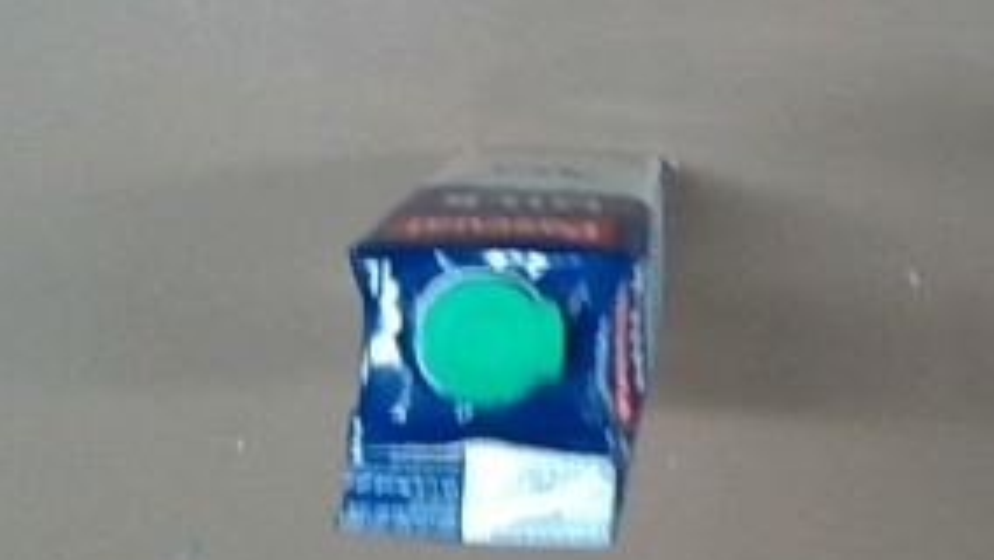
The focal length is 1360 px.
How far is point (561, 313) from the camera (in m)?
0.331
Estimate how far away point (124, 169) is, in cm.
52.5
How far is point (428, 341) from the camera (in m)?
0.327
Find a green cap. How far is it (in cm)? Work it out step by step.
Pixel: (491, 334)
Edges: (414, 339), (561, 339)
Span in the image = 561 − 414 = 147 px
True span ≈ 3.5 cm
Depth = focal length × true span / span in the image = 1360 × 3.5 / 147 = 32.4 cm
